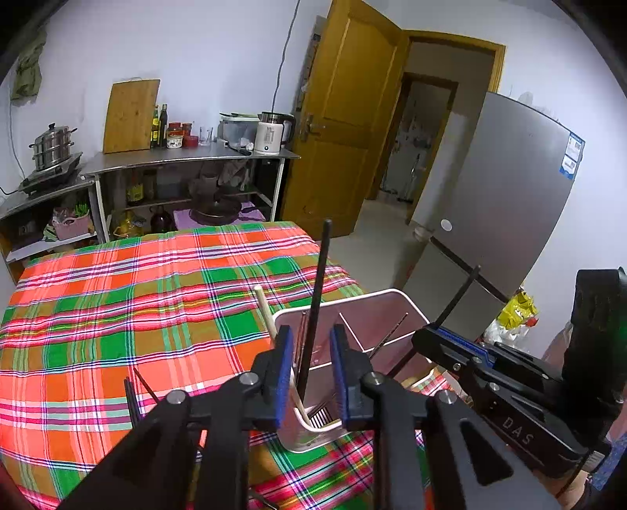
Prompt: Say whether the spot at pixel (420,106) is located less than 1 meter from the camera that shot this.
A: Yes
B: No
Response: B

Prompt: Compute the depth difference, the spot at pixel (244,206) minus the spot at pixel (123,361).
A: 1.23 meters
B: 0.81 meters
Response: A

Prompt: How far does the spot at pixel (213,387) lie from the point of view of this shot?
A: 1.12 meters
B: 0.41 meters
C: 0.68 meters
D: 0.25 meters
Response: D

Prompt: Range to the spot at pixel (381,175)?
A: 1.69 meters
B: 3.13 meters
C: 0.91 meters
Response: B

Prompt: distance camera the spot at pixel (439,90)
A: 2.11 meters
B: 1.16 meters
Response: A

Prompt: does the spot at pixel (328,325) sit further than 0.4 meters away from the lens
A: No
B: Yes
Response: A

